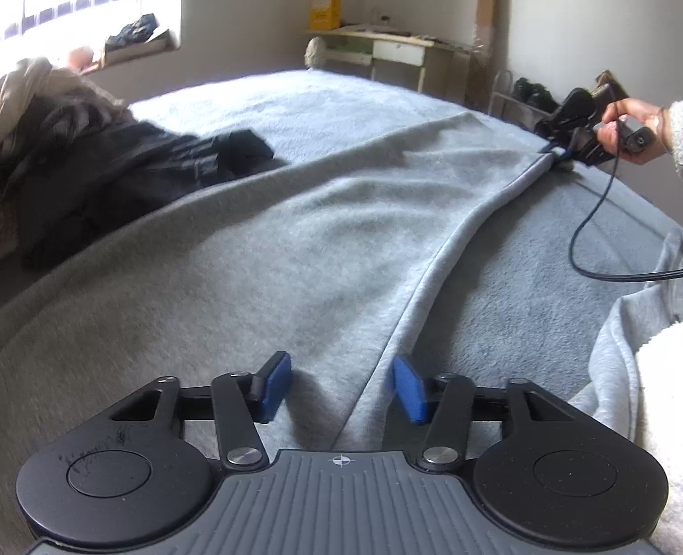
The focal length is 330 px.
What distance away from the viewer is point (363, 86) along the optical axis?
812mm

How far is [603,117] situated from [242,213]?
47.0 cm

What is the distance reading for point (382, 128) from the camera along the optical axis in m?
0.49

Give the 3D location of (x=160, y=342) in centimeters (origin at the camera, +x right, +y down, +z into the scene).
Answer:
(-10.5, 3.7, 17.0)

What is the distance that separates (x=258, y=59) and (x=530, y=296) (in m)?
1.77

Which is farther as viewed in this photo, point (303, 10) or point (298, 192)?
point (303, 10)

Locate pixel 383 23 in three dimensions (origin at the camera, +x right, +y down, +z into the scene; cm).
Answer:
(25.0, -150.8, 153.4)

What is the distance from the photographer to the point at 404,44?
120.7cm

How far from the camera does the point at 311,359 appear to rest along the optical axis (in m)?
0.17

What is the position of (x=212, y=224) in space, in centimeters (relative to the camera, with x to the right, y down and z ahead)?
(-10.3, -4.2, 24.8)

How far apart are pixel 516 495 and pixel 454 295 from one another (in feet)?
0.62

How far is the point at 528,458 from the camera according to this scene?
2.14 inches

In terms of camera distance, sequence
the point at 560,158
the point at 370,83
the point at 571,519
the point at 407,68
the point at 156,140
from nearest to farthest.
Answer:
the point at 571,519 → the point at 156,140 → the point at 560,158 → the point at 370,83 → the point at 407,68

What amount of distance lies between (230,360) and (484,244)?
0.23 metres

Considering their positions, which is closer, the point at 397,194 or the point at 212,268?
the point at 212,268

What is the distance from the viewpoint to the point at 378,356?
0.17 m

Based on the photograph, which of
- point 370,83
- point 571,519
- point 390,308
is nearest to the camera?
point 571,519

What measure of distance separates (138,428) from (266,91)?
79.4cm

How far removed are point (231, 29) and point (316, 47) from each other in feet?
2.04

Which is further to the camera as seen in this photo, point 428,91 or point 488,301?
point 428,91

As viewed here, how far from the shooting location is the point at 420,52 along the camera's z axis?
1185 mm

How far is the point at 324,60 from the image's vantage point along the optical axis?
1079 millimetres

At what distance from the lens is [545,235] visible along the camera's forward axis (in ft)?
0.98
